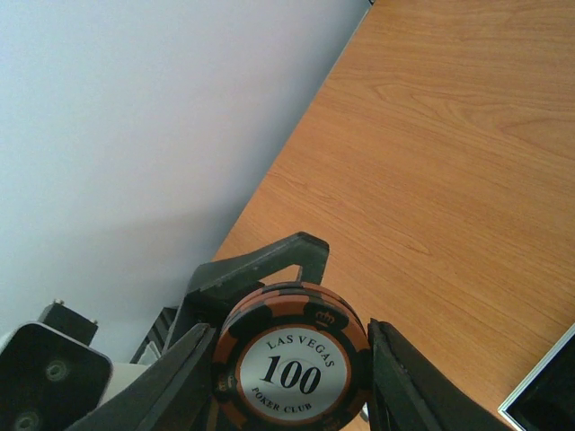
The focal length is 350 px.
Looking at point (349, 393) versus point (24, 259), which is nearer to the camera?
point (349, 393)

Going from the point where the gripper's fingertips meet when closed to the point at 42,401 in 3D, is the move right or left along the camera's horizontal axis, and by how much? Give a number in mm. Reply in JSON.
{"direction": "left", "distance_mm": 91}

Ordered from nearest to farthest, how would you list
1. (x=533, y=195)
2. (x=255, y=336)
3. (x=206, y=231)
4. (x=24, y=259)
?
(x=255, y=336) < (x=533, y=195) < (x=24, y=259) < (x=206, y=231)

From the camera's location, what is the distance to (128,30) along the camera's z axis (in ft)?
1.511

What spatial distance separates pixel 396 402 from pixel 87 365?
0.426 feet

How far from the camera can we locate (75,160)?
49.0 centimetres

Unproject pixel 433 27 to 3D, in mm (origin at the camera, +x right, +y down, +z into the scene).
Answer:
(211, -273, 506)

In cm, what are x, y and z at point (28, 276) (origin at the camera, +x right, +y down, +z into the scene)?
(-38.9, 9.2, 52.1)

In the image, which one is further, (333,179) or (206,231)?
(206,231)

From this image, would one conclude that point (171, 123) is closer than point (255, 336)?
No

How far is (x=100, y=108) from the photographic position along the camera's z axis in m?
0.481

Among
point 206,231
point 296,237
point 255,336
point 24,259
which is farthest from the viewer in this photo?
point 206,231

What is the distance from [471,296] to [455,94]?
0.842ft

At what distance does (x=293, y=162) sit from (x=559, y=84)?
1.189 ft

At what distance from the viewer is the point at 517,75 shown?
0.410 metres

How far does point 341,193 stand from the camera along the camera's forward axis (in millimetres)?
513

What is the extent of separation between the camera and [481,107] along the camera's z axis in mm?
425

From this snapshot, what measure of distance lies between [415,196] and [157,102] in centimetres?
39.0

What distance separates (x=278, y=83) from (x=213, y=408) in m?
0.609

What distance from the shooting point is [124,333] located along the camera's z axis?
2.195 feet

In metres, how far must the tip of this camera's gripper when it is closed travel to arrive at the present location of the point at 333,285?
0.387

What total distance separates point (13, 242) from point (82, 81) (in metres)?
0.247

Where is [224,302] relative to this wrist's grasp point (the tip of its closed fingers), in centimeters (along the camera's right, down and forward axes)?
(-3.3, 0.9, 7.9)

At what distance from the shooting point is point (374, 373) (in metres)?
0.084

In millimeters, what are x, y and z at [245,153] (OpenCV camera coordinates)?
(-78, -113, 652)

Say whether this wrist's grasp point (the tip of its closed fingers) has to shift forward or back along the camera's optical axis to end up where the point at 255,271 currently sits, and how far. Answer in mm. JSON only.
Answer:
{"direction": "forward", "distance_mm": 61}

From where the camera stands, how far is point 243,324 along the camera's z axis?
8.2 centimetres
